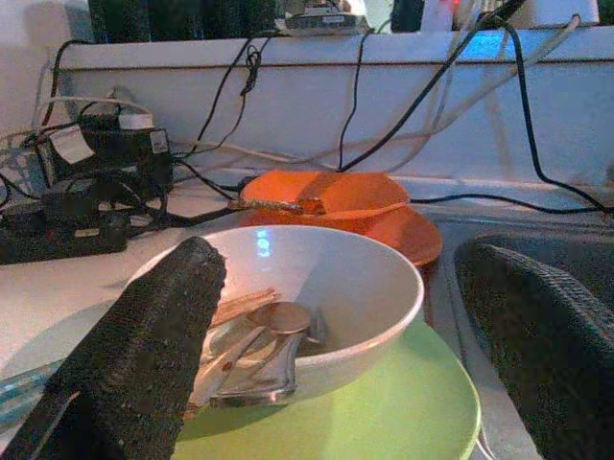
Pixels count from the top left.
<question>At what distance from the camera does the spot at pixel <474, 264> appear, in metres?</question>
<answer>~0.096 metres.</answer>
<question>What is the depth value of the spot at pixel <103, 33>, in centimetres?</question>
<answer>~66.3 centimetres.</answer>
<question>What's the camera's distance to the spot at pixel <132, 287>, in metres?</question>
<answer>~0.074 metres.</answer>
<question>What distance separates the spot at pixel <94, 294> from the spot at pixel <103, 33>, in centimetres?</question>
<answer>~53.3 centimetres.</answer>
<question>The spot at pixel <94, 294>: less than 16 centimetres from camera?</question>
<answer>No.</answer>
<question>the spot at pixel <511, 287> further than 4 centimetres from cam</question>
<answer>Yes.</answer>
